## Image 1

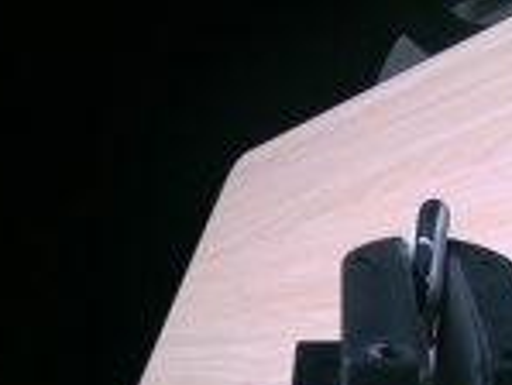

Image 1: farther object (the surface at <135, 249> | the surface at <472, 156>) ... The surface at <135, 249>.
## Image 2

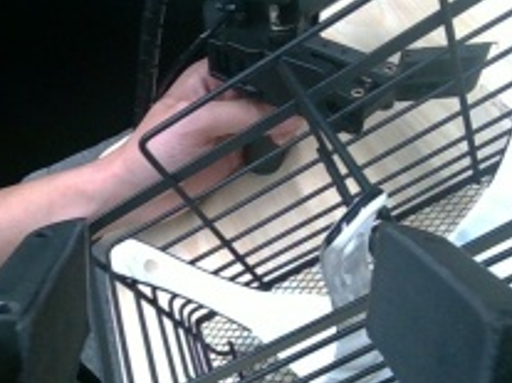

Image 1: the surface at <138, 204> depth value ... 141 cm.
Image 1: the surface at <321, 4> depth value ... 167 cm.
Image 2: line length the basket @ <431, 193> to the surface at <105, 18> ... 92 cm.
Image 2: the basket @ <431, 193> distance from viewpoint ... 30 cm.
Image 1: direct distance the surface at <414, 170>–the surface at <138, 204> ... 97 cm.
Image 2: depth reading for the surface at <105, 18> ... 106 cm.
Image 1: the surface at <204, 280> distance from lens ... 74 cm.
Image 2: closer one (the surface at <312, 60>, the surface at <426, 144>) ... The surface at <312, 60>.
